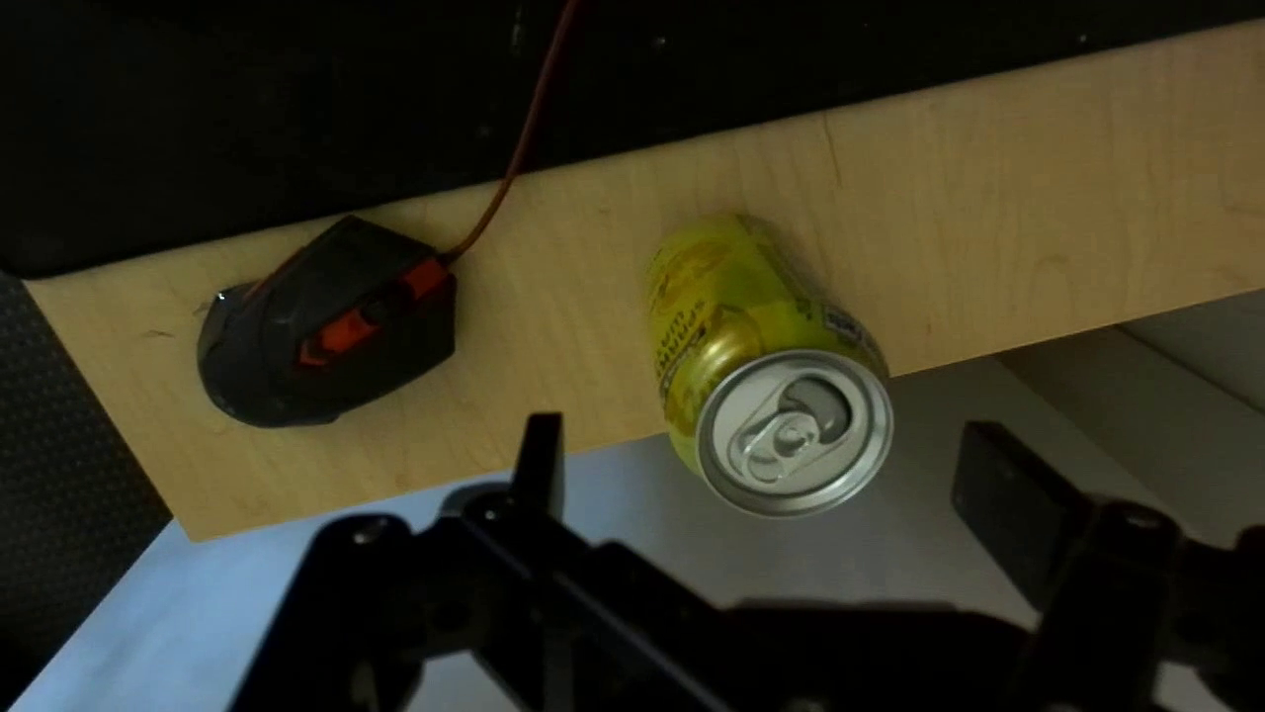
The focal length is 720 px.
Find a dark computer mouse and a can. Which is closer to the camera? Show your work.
Dark computer mouse: at (322, 334), depth ~ 26.8 cm
Can: at (771, 369), depth ~ 18.2 cm
Compare the depths: 18.2 < 26.8
Closer: can
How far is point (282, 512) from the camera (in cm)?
34.2
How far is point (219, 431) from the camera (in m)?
0.322
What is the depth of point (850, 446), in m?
0.193
